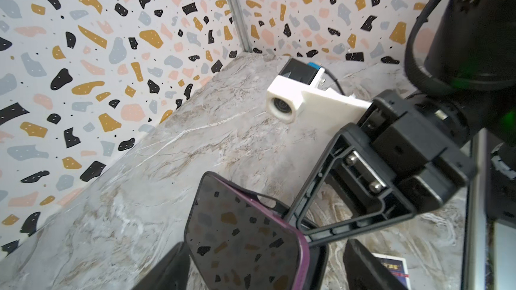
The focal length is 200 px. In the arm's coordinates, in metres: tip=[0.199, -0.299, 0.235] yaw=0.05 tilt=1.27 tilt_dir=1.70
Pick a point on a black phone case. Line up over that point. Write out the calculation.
Black phone case: at (319, 263)
Where the gripper would land: (273, 270)
Offset right in the image ≈ 0.025 m
Offset up in the image ≈ 0.008 m
Image right, in the arm's axes = (cos(yaw), sin(yaw)) = (cos(0.05), sin(0.05)) = (0.999, 0.050)
Image up, in the arm's axes = (-sin(yaw), cos(yaw)) = (-0.050, 0.999)
Move = offset right × image right + offset up × image up = 0.025 × (0.999, 0.050) + 0.008 × (-0.050, 0.999) = (0.025, 0.009) m
New position = tip + move = (0.199, -0.299) + (0.025, 0.009) = (0.224, -0.290) m
Distance to move = √(0.025² + 0.009²) = 0.027 m
Lined up before the move (within 0.02 m)? 0.027 ≥ 0.02, so no
